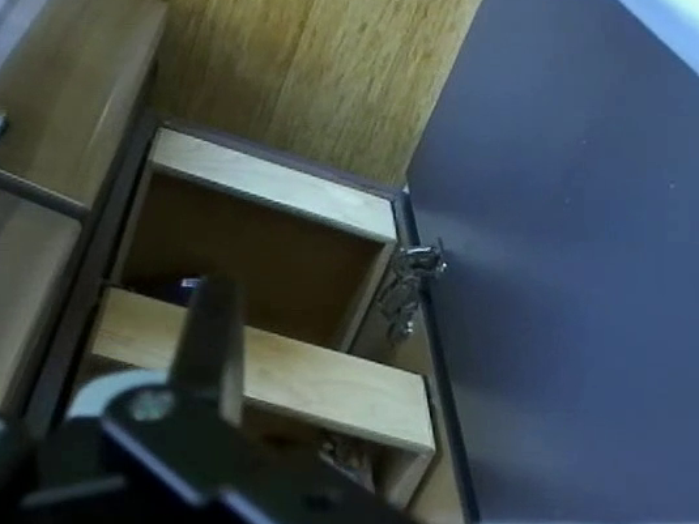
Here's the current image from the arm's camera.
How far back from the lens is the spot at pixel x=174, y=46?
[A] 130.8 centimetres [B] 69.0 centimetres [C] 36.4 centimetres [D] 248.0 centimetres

A

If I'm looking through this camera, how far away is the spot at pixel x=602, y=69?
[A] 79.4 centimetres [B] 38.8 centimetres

A

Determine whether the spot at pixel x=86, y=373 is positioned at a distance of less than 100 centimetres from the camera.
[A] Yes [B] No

A

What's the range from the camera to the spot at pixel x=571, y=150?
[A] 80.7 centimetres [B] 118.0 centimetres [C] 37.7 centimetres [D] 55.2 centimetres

A

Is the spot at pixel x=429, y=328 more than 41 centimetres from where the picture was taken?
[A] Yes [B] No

A

